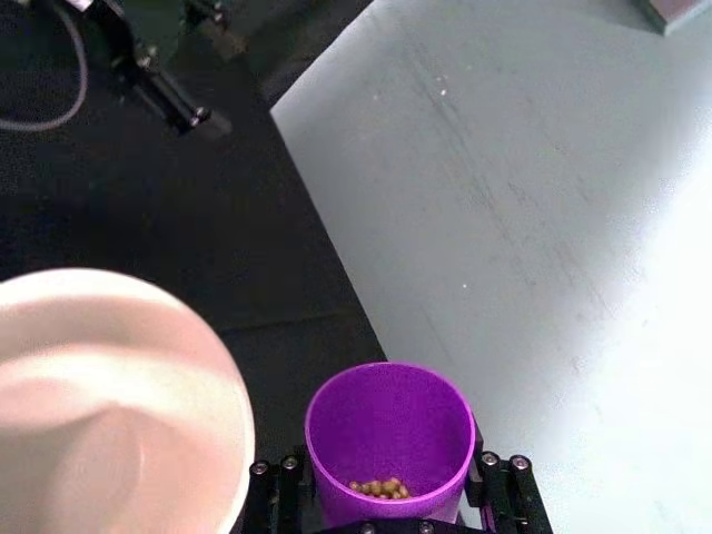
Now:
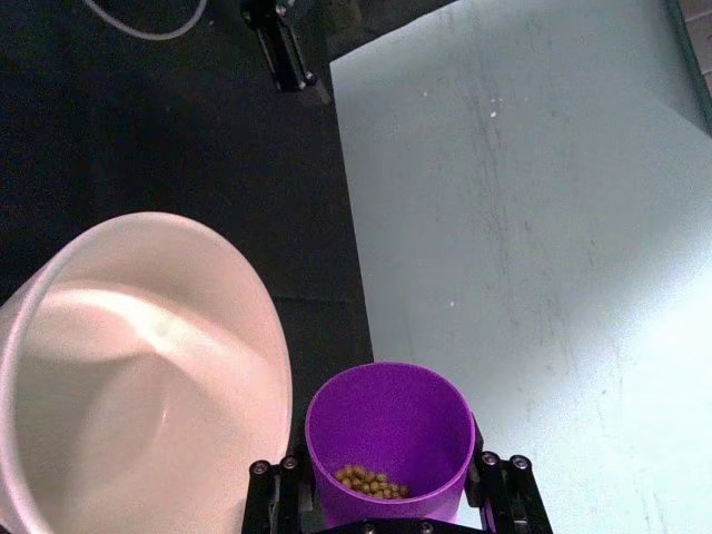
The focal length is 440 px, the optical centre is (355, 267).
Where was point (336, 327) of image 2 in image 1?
[334, 339]
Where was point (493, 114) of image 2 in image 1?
[443, 91]
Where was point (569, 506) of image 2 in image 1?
[651, 453]
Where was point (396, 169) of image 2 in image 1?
[371, 175]
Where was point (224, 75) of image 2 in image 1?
[147, 139]
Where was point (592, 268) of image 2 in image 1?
[589, 204]
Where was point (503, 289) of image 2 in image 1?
[509, 254]
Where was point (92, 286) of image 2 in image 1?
[28, 357]
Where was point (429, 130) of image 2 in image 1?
[390, 128]
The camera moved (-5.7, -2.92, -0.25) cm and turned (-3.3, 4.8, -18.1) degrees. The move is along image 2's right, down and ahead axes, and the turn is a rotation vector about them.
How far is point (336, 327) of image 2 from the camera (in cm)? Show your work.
Same point in image 1: (334, 339)
Lens distortion: small
Corrected for the turn = (334, 339) rotated by (3.3, -4.8, 18.1) degrees = (280, 298)
Shift in x = 280 - 336 = -56 px
Pixels from centre = 280 - 355 = -75 px
Depth = (focal length * move right - pixels from centre * move ahead) / shift = (440 * (-5.7) - (-75) * (-0.25)) / (-56) = (-2508 - 18.75) / (-56) = -2526.75 / (-56) = 45.1 cm
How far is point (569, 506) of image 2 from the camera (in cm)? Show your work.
Same point in image 1: (651, 453)
Lens distortion: small
Corrected for the turn = (651, 453) rotated by (3.3, -4.8, 18.1) degrees = (532, 487)
Shift in x = 532 - 569 = -37 px
Pixels from centre = 532 - 355 = 177 px
Depth = (focal length * move right - pixels from centre * move ahead) / shift = (440 * (-5.7) - 177 * (-0.25)) / (-37) = (-2508 - (-44.25)) / (-37) = -2463.75 / (-37) = 66.6 cm
